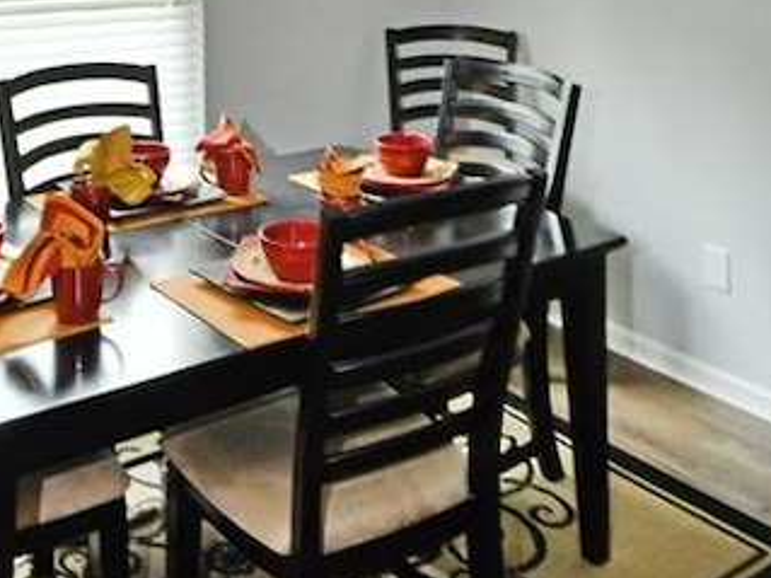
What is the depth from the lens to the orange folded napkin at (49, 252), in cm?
188.5
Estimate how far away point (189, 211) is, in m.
2.500
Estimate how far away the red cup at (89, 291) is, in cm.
187.2
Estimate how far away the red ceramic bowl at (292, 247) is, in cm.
196.1
